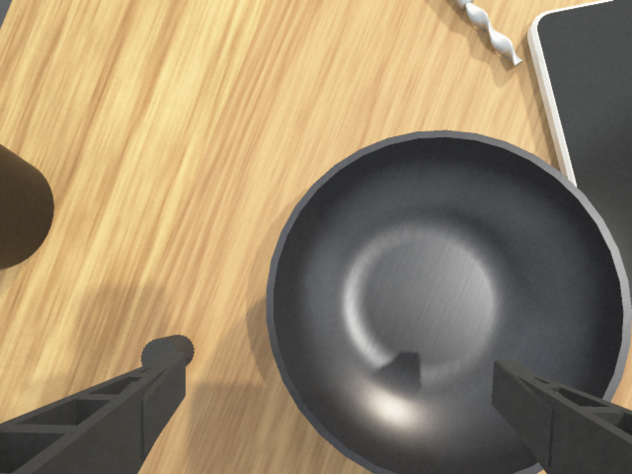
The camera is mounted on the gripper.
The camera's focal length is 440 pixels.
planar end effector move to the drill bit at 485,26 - 7.6 centimeters right / 14.4 centimeters up
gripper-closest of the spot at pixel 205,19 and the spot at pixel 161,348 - The spot at pixel 161,348
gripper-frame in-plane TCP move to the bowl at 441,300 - 5.0 centimeters right / 1.3 centimeters up
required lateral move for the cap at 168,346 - Left
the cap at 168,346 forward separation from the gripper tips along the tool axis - 4.9 centimeters
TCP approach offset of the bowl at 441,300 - 5.8 centimeters
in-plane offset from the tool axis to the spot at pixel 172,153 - 8.2 centimeters left / 8.3 centimeters up
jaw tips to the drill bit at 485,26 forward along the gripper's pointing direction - 8.3 centimeters
